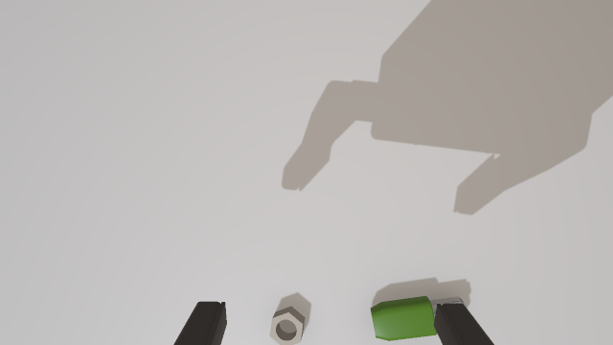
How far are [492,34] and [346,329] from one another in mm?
166

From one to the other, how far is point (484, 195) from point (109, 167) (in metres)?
0.202

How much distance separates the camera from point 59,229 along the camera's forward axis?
0.656 feet

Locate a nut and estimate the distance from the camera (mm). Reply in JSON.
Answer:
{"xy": [283, 334], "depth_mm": 180}

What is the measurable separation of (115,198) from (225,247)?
7.0 centimetres

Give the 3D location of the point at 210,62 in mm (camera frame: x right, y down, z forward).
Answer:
(-53, -60, 189)

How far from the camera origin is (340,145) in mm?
180

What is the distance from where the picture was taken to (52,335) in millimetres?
200

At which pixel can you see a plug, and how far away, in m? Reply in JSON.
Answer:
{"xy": [407, 317], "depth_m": 0.164}

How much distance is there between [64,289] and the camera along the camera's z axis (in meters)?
0.199

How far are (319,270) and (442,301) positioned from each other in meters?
0.062

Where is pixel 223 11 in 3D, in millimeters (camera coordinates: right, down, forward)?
(-45, -88, 188)

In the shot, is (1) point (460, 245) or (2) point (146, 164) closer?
(1) point (460, 245)

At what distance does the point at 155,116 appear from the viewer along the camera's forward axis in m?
0.193

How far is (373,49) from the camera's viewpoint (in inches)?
7.00

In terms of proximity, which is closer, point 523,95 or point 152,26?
point 523,95

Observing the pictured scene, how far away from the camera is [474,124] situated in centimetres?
17.2

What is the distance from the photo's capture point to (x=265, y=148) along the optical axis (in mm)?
185
